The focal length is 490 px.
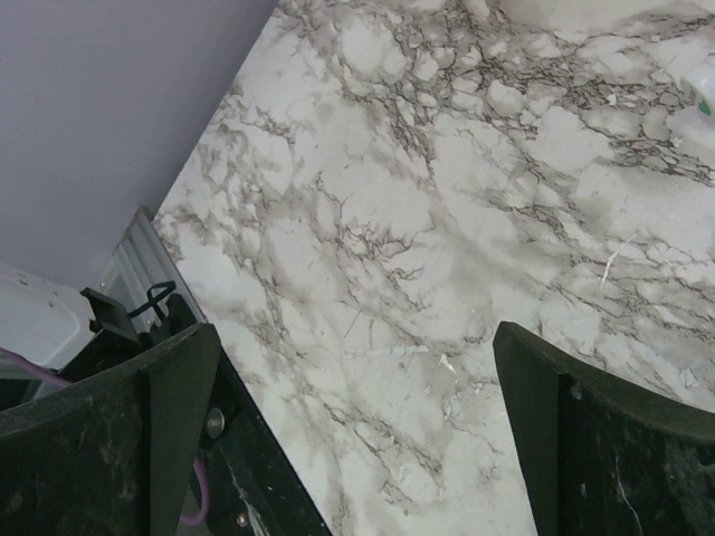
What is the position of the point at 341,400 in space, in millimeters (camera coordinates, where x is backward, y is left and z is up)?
(-425, 14, -116)

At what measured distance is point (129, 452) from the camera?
0.10m

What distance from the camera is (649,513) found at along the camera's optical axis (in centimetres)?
6.6

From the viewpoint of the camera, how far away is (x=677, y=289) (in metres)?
0.28

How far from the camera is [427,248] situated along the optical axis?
403 millimetres

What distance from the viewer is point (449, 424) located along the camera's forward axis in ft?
1.17

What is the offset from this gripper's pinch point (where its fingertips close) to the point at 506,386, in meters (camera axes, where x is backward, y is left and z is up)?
(0.014, -0.044, -0.014)

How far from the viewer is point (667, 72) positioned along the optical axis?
0.31 metres

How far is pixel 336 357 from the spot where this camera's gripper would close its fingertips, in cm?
29.6

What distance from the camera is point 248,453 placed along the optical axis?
19.04 inches

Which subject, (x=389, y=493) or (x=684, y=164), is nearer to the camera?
(x=684, y=164)

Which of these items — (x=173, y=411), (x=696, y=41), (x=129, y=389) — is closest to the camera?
(x=129, y=389)

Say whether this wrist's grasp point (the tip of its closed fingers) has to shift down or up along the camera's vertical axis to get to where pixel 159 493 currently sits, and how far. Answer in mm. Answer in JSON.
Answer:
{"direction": "down", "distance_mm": 31}

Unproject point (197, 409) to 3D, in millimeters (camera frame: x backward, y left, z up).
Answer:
(-132, 43, -38)

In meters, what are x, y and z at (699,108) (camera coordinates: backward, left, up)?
(-0.276, -0.202, 0.094)

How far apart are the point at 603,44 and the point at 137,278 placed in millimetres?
630

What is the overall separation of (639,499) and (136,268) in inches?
28.85

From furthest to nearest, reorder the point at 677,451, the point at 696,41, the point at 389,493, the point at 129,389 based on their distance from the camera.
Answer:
the point at 389,493, the point at 696,41, the point at 129,389, the point at 677,451

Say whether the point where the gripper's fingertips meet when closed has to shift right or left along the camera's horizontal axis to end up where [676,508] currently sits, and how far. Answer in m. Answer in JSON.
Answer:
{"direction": "right", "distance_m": 0.043}

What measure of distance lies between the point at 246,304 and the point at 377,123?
23.7 cm

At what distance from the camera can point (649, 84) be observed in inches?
12.52

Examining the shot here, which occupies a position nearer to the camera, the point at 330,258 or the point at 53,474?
the point at 53,474

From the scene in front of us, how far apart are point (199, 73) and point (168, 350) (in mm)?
643

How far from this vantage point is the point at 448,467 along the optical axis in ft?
1.15

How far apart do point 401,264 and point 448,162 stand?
0.10 m

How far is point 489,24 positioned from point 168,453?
1.387 ft

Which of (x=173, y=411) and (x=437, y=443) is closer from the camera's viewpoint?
(x=173, y=411)
